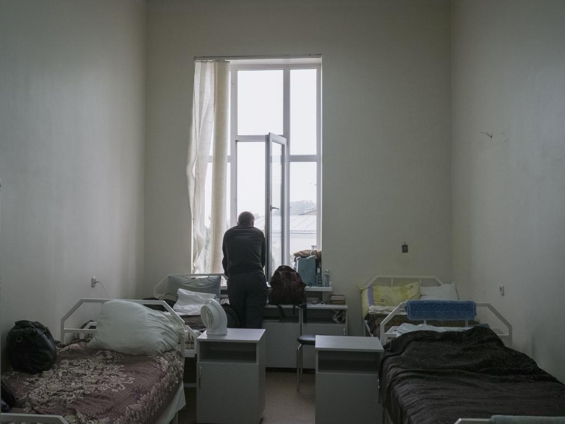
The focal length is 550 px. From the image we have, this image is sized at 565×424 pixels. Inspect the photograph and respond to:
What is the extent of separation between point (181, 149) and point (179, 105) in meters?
0.51

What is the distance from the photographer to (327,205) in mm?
6187

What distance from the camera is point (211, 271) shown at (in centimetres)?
630

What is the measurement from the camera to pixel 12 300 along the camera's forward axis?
3.41 metres

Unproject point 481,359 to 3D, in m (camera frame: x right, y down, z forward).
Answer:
(1.27, 0.94, 3.54)

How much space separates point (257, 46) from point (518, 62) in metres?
3.05

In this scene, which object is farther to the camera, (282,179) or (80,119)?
(282,179)

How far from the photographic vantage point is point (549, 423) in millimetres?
2097

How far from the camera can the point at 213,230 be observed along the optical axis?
6.33 metres

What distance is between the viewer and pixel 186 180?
20.6ft

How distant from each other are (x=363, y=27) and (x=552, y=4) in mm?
2870

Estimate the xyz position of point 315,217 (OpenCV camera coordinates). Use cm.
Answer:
(40, 7, 657)

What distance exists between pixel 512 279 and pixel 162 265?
12.2 feet

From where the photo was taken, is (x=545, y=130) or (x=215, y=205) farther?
(x=215, y=205)

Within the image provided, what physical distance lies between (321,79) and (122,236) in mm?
2789

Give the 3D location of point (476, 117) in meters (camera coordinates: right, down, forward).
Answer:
(1.82, -0.88, 5.23)

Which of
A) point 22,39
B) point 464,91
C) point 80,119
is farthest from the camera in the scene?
point 464,91

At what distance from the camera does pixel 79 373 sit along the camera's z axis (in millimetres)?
3208

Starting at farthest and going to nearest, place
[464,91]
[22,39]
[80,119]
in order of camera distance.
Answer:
[464,91], [80,119], [22,39]

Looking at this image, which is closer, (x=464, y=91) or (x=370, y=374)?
(x=370, y=374)

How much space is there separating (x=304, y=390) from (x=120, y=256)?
2220 millimetres

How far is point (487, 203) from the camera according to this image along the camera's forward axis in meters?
4.90

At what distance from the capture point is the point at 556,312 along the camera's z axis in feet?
11.5
